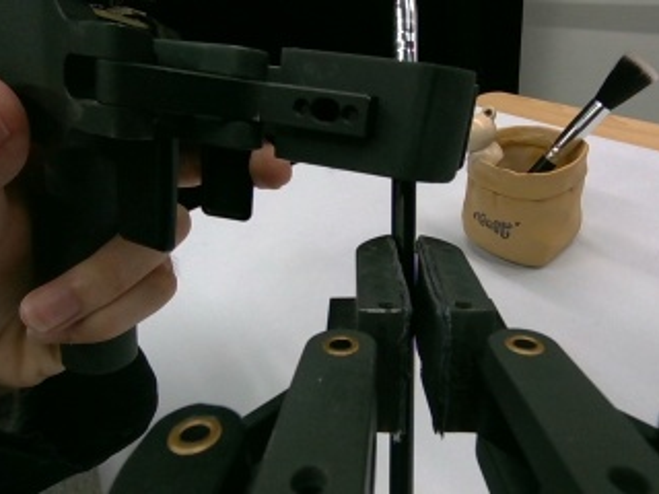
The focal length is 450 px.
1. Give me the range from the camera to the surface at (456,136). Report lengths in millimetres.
92mm
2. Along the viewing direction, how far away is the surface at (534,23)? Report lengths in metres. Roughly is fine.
1.42m
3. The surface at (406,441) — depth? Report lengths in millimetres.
90mm
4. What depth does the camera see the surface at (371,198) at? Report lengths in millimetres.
440mm
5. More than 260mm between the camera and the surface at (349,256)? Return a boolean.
True
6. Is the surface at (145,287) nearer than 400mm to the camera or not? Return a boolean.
True
